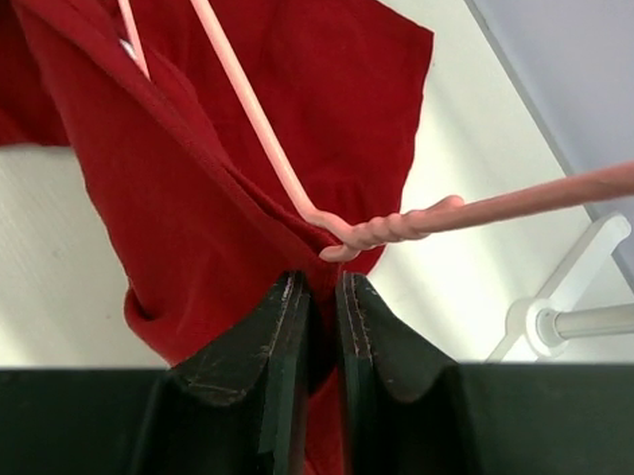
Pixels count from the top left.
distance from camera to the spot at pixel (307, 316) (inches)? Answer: 4.4 inches
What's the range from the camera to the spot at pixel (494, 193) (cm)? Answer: 54.1 centimeters
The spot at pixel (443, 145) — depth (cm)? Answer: 52.0 centimeters
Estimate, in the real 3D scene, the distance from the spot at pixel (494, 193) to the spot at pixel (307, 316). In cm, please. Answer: 47.0 centimeters
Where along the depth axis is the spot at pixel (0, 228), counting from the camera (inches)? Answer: 13.3 inches
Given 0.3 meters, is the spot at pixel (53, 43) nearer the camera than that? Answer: yep
